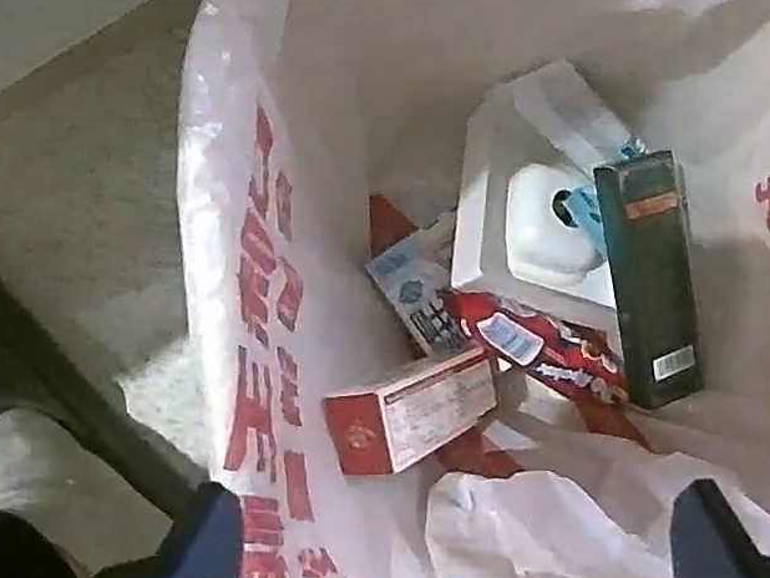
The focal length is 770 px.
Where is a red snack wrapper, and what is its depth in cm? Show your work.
Pixel: (571, 360)
Edge pixels: (454, 318), (624, 380)
Size in pixels = sqrt((624 - 454)^2 + (380 - 318)^2) = 181 px
Actual size ≈ 9.1 cm
Distance from the camera = focal length * actual size / size in pixels = 770 * 9.1 / 181 = 38.7 cm
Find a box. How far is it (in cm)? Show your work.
Pixel: (390, 422)
Edge pixels: (399, 370), (430, 452)
Size in pixels = sqrt((430 - 399)^2 + (452 - 370)^2) = 88 px
Actual size ≈ 3.5 cm
Distance from the camera = focal length * actual size / size in pixels = 770 * 3.5 / 88 = 30.6 cm
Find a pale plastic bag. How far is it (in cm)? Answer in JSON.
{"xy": [758, 40], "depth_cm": 25.6}
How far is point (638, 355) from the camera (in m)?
0.35
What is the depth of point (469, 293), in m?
0.36
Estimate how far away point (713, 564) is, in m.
0.10
